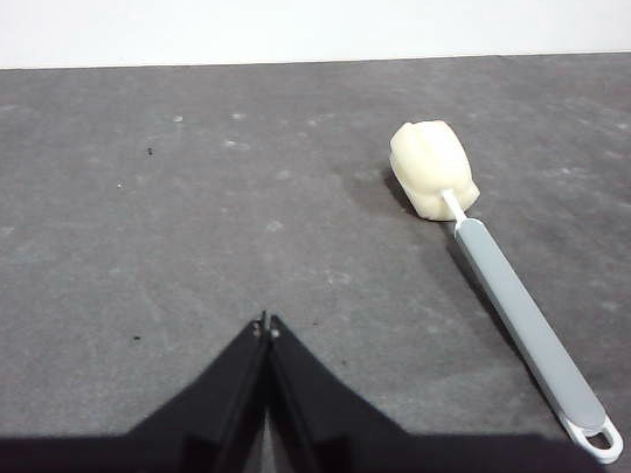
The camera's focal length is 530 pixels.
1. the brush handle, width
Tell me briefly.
Probably around 2.0 cm.
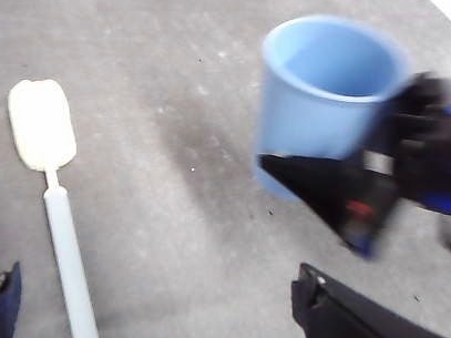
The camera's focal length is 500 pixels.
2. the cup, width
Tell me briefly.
Probably around 8.1 cm.
